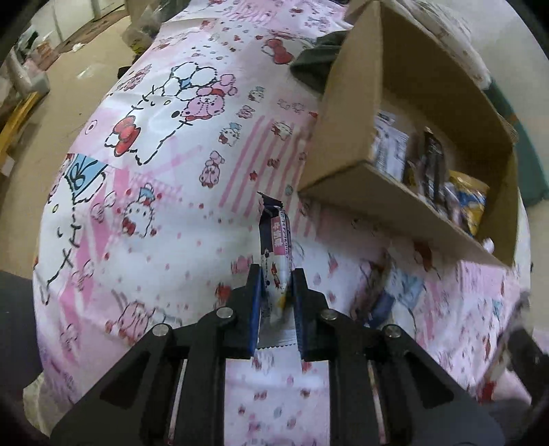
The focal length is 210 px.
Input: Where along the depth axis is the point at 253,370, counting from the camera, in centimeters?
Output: approximately 12 centimeters
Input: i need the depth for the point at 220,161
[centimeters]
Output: approximately 16 centimeters
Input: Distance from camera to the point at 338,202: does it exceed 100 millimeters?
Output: yes
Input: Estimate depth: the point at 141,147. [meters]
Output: approximately 0.14 meters
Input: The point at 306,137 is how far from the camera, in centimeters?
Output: approximately 19 centimeters
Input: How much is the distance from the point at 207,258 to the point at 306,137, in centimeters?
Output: approximately 14 centimeters
